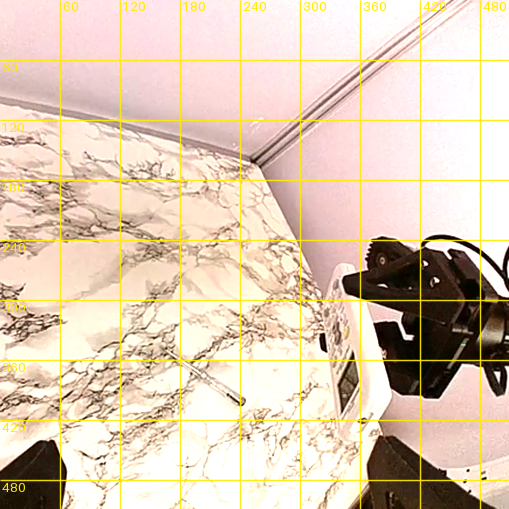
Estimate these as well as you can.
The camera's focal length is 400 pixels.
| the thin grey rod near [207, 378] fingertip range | 0.387m. |
